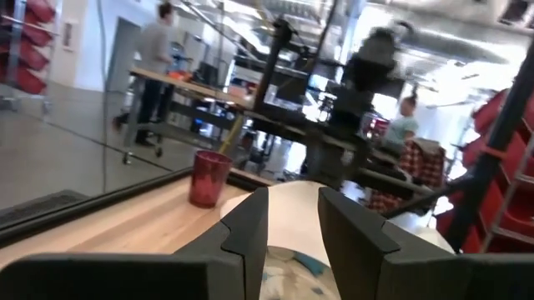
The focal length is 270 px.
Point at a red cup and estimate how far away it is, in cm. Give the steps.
Pixel: (209, 177)
Edge pixels: (205, 207), (214, 151)
Apparent size = sqrt((214 - 205)**2 + (207 - 151)**2) = 57 px
Real size ~ 12.8 cm
Distance = focal length * real size / apparent size = 270 * 12.8 / 57 = 60.6 cm
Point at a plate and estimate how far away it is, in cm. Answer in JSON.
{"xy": [287, 271], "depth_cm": 42.3}
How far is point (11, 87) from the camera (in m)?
3.286
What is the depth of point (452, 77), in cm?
420.4
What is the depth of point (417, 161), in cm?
219.1
